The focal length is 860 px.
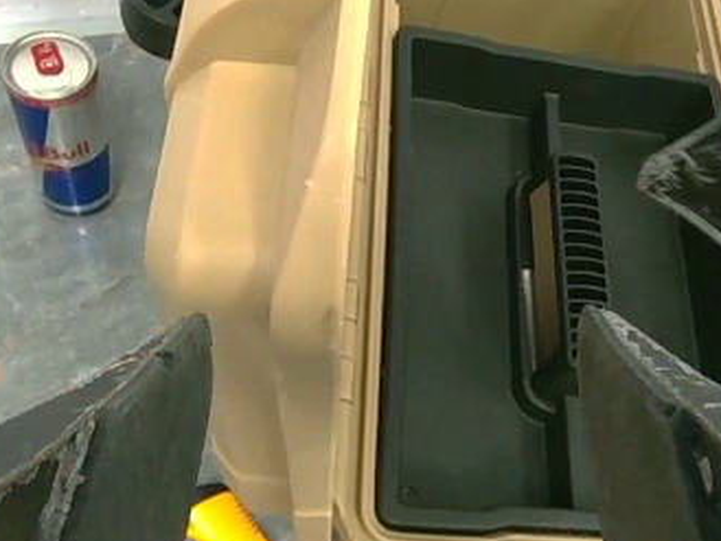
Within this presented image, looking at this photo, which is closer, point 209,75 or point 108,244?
point 209,75

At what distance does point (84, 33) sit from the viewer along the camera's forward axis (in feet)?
2.223

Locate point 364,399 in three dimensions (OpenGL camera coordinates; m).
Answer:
(0.002, -0.057, -0.387)

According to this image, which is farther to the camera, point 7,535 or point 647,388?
point 647,388

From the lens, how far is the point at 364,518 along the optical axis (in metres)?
0.362

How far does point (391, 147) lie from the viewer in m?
0.463

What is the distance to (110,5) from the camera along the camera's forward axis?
0.690 meters

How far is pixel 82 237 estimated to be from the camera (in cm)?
59.4

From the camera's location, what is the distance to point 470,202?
49.9 cm

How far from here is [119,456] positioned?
0.103 meters

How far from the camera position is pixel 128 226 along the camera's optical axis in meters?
0.603

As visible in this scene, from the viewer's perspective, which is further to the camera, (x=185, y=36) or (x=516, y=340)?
(x=516, y=340)

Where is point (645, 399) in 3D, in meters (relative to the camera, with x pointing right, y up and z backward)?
(0.036, -0.016, -0.107)

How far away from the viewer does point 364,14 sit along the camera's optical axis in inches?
6.47

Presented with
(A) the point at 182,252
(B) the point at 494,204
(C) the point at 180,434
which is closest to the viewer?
(C) the point at 180,434

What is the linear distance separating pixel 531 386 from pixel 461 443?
0.154 ft

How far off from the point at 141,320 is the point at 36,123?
0.470 feet

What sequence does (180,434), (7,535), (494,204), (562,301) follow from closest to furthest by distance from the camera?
1. (7,535)
2. (180,434)
3. (562,301)
4. (494,204)

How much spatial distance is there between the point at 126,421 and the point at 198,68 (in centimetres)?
10.6

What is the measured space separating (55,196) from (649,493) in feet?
1.750

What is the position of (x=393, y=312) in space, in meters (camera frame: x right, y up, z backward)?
(0.016, -0.020, -0.411)

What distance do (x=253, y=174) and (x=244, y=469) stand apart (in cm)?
14.1

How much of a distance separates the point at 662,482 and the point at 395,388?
0.978 ft
